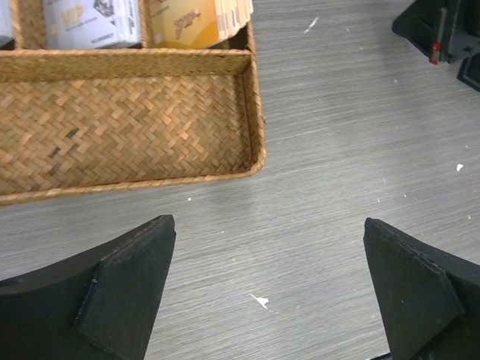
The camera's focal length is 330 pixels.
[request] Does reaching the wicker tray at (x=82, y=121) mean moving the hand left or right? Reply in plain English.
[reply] Easy: left.
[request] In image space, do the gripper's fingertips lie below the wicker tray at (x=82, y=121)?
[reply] Yes.
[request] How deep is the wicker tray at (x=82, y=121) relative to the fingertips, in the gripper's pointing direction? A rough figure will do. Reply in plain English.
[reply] Something like 15 centimeters.
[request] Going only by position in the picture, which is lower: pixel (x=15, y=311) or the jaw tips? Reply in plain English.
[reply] Pixel (x=15, y=311) is lower in the picture.
